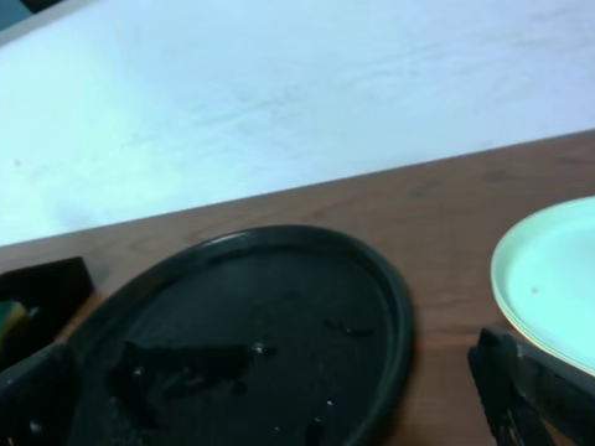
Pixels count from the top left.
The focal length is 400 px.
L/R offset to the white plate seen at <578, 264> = right: 0.245 meters
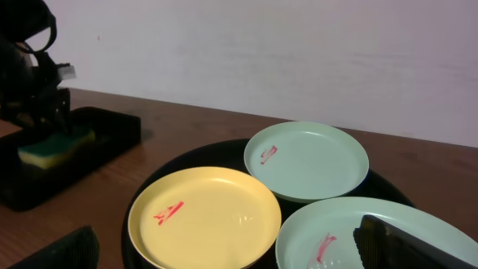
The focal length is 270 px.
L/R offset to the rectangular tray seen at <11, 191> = left: 0.280 meters
